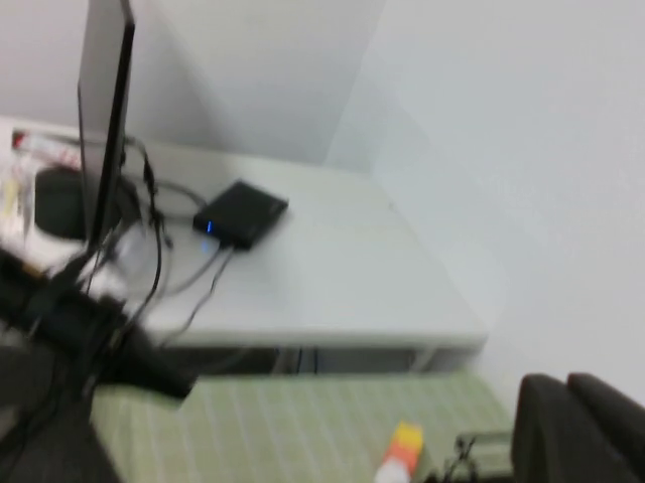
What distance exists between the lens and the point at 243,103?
148.0 cm

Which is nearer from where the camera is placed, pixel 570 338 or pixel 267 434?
pixel 267 434

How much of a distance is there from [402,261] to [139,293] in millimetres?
508

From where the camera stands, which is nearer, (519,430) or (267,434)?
(519,430)

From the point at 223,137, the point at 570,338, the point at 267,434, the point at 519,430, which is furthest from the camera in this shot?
the point at 223,137

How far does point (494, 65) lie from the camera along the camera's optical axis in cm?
112.2

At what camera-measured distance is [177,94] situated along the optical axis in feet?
4.628

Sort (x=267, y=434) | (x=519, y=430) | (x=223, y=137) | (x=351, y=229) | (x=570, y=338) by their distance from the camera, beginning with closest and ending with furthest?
(x=519, y=430) → (x=267, y=434) → (x=570, y=338) → (x=351, y=229) → (x=223, y=137)

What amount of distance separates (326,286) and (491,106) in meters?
0.455

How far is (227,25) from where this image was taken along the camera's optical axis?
1.340 metres

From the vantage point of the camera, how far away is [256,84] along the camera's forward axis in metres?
1.458

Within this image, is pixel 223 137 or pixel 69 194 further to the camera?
pixel 223 137

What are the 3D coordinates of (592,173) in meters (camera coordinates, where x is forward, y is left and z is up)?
(0.934, -0.412, 0.124)

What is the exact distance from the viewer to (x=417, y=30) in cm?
133.8

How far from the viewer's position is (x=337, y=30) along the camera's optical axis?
1.433 m

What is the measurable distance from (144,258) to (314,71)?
73.9cm

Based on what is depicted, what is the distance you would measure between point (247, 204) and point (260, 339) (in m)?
0.298

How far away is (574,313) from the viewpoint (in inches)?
37.97

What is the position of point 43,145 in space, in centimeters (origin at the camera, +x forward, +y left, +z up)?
(112.0, 50.2, 20.0)

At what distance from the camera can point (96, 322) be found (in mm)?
455

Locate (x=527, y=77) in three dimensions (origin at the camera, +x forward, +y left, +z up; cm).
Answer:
(105.1, -35.4, 30.3)

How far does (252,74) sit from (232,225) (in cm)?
52.8

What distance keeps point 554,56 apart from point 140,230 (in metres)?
0.730
